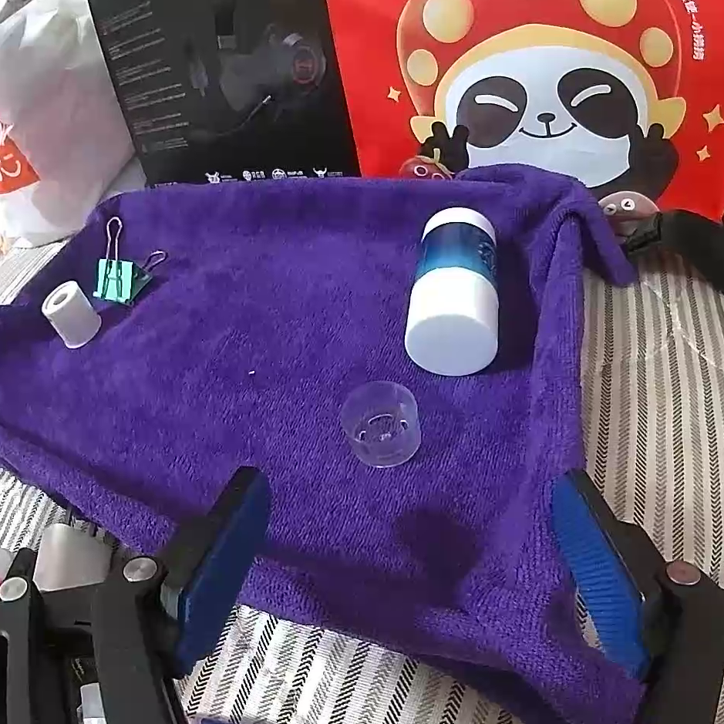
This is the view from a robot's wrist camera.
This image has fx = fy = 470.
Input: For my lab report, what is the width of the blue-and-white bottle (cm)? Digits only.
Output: 3.3
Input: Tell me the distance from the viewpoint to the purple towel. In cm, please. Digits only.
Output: 19.3
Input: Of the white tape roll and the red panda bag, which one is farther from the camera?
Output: white tape roll
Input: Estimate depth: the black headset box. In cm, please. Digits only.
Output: 26.1
